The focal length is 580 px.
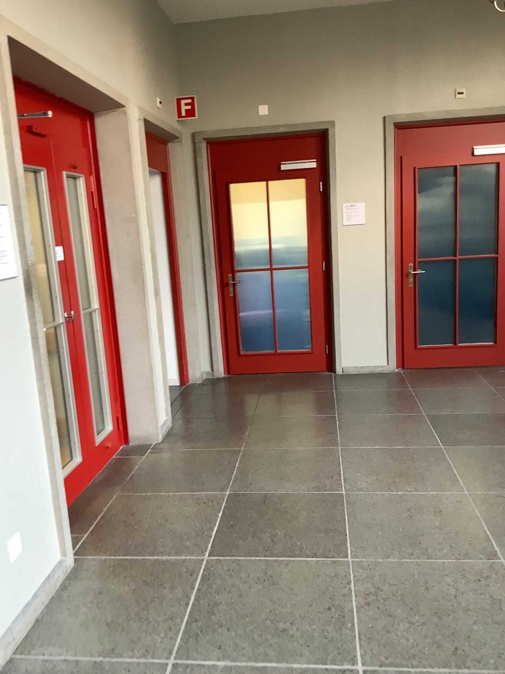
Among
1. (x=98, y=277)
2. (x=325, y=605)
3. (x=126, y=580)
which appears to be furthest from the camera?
(x=98, y=277)

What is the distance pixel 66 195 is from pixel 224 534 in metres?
2.18

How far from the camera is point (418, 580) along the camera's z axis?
8.30ft

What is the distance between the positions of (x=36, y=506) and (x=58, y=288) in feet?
4.47

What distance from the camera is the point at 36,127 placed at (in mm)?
3206

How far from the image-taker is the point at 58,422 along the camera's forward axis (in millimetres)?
3360

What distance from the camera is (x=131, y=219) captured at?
411 centimetres

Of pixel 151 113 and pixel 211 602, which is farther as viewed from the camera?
pixel 151 113

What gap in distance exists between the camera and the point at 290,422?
4.61 m

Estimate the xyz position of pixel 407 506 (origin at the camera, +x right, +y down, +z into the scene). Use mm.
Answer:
(844, 923, 3158)

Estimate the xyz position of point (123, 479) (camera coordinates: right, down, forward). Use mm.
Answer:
(-823, 912, 3725)

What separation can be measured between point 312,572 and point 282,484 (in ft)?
2.96

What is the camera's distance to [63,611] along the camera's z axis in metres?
2.48

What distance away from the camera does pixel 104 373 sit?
409 centimetres

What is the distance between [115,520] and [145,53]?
3.48m

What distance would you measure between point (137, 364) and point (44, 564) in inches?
70.7

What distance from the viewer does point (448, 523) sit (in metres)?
2.97

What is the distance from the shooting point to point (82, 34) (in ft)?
10.8

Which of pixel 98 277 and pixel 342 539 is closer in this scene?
pixel 342 539

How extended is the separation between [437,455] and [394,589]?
1475 millimetres

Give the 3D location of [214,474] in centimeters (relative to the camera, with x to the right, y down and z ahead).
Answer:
(-25, 88, 374)

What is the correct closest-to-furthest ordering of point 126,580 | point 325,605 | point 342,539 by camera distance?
point 325,605, point 126,580, point 342,539

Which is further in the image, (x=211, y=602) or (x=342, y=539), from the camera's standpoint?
(x=342, y=539)
